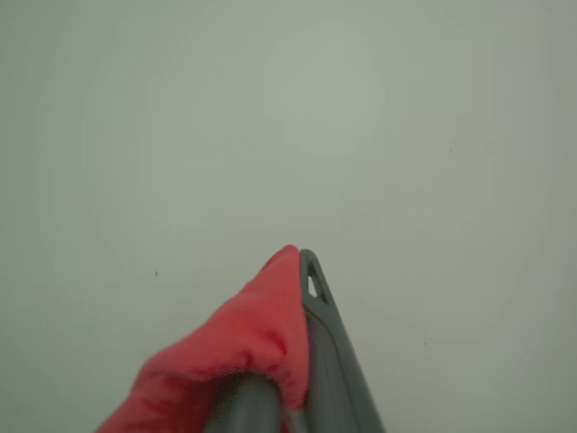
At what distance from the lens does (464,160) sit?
0.532m

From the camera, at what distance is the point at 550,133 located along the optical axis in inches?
20.16

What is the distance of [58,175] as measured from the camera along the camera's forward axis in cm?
47.8

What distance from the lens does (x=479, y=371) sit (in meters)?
0.545

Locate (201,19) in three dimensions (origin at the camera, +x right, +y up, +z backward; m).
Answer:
(-0.137, 0.309, -0.480)

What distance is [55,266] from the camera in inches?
19.06

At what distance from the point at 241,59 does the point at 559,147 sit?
59.0 cm

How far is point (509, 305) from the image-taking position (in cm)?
53.5

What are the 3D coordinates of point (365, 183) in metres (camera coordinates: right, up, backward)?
(0.136, 0.058, -0.523)

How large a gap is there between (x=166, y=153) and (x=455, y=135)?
0.506 m

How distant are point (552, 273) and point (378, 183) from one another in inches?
15.53

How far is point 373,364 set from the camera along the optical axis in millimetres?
546

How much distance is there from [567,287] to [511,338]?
0.149 meters

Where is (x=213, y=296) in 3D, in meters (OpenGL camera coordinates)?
(-0.134, -0.142, -0.513)

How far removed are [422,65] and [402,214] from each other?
26.0 centimetres

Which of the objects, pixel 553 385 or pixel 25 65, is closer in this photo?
pixel 25 65

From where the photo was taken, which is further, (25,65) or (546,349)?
(546,349)

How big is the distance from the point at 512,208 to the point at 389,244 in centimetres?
24.3

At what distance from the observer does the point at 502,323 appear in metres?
0.538

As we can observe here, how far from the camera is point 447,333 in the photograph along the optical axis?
0.545m
